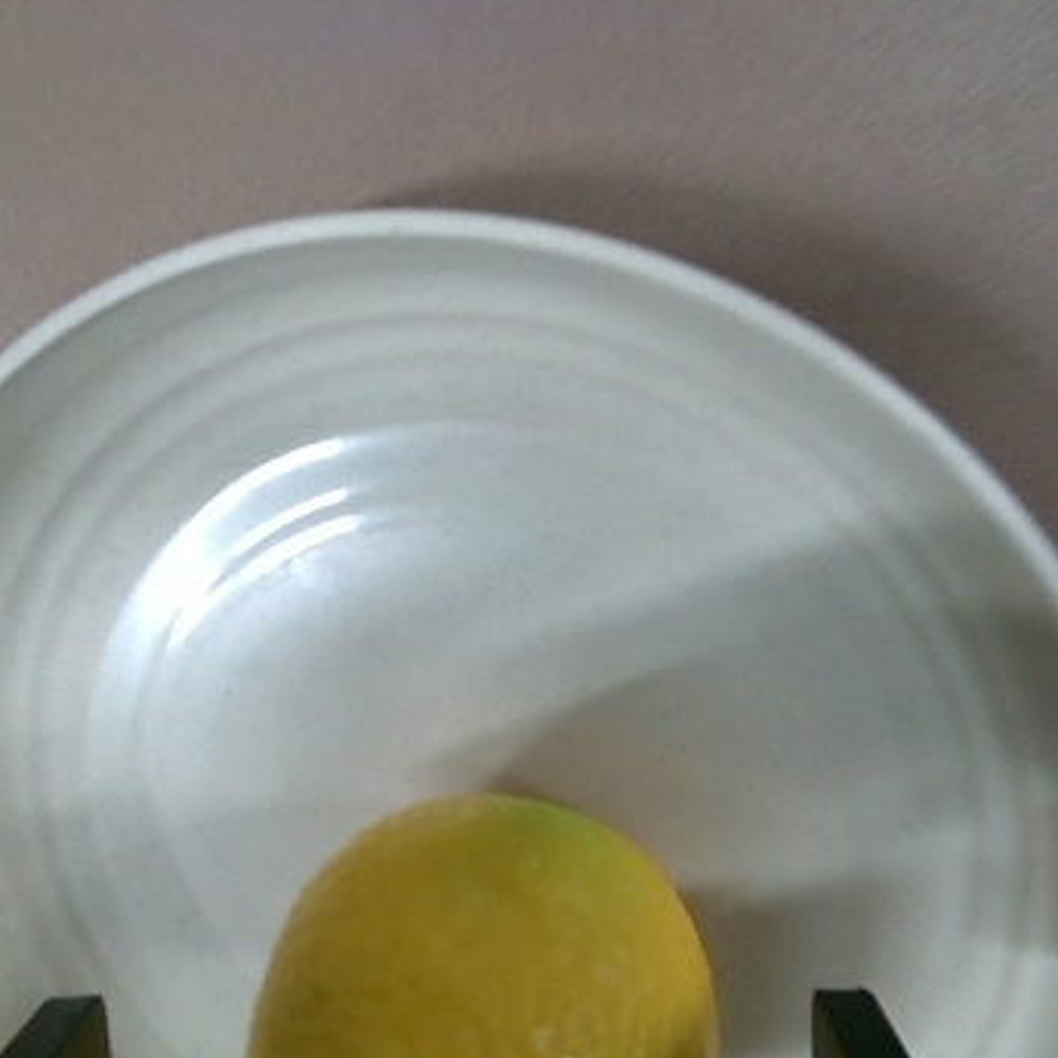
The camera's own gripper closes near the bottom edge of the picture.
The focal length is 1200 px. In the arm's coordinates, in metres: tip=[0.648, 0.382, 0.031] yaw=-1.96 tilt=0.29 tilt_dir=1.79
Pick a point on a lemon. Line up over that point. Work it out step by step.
Lemon: pixel (479, 1050)
Where the gripper would land: (466, 1010)
Gap right in the picture ≈ 0.008 m
Gap up in the picture ≈ 0.011 m, after correcting for the viewing angle (in raw pixels, the point is below the landing spot)
Picture right, in the arm's axes = (cos(yaw), sin(yaw)) = (cos(-1.96), sin(-1.96)) = (-0.379, -0.925)
Picture up, in the arm's axes = (-sin(yaw), cos(yaw)) = (0.925, -0.379)
Move = gap right * picture right + gap up * picture up = 0.008 * (-0.379, -0.925) + 0.011 * (0.925, -0.379) = (0.007, -0.012) m
Goal = tip + move = (0.648, 0.382) + (0.007, -0.012) = (0.655, 0.370) m
Distance to move = sqrt(0.007^2 + (-0.012)^2) = 0.014 m
Lined up before moving (within 0.02 m)? 0.014 < 0.02, so yes
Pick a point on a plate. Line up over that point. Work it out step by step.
Plate: pixel (473, 525)
Where the gripper would land: (466, 1010)
Gap right in the picture ≈ -0.002 m
Gap up in the picture ≈ 0.064 m
Picture right, in the arm's axes = (cos(yaw), sin(yaw)) = (cos(-1.96), sin(-1.96)) = (-0.379, -0.925)
Picture up, in the arm's axes = (-sin(yaw), cos(yaw)) = (0.925, -0.379)
Move = gap right * picture right + gap up * picture up = -0.002 * (-0.379, -0.925) + 0.064 * (0.925, -0.379) = (0.060, -0.022) m
Goal = tip + move = (0.648, 0.382) + (0.060, -0.022) = (0.708, 0.360) m
Distance to move = sqrt(0.060^2 + (-0.022)^2) = 0.064 m
Lined up before moving (within 0.02 m)? 0.064 >= 0.02, so no
